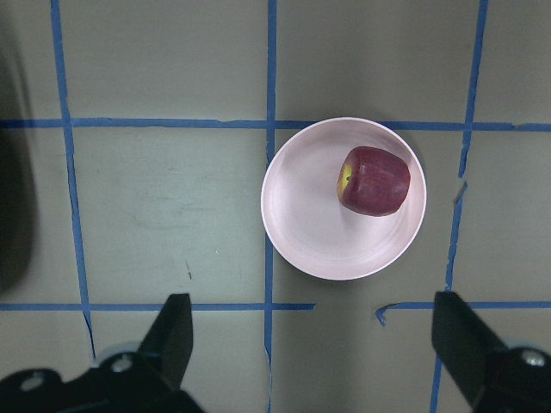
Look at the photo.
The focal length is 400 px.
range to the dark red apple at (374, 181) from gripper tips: 0.278 m
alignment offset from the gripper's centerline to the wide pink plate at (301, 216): right: 0.005 m / down: 0.046 m
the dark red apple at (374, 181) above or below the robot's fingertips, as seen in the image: above
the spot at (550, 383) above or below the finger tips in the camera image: below
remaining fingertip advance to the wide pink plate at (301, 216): 0.340 m
